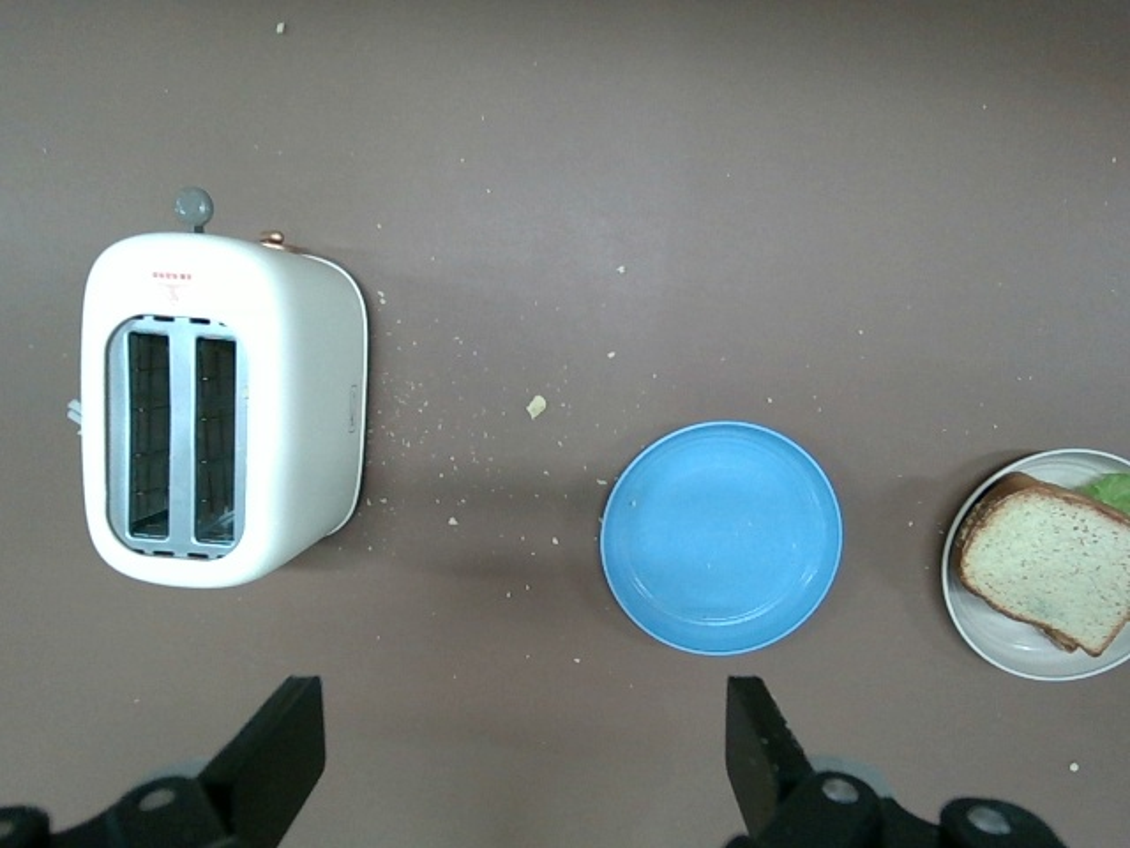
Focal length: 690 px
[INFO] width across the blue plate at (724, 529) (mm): 198
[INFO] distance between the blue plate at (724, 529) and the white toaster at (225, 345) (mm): 403
